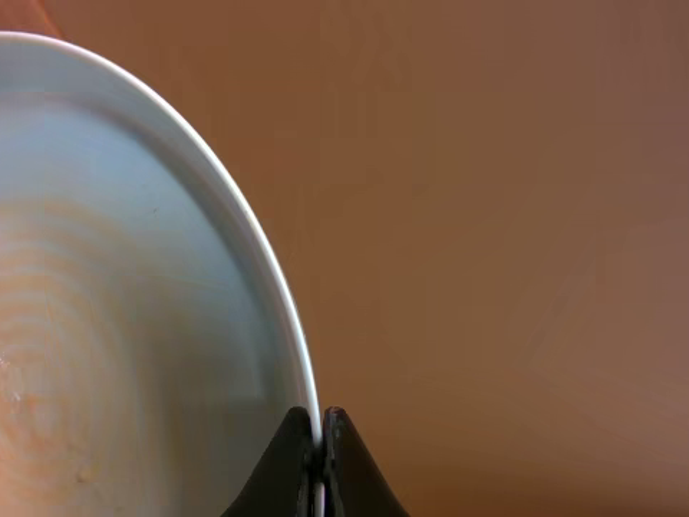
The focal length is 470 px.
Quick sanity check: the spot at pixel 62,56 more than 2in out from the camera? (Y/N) Y.
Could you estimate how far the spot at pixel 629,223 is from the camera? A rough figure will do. 0.43m.
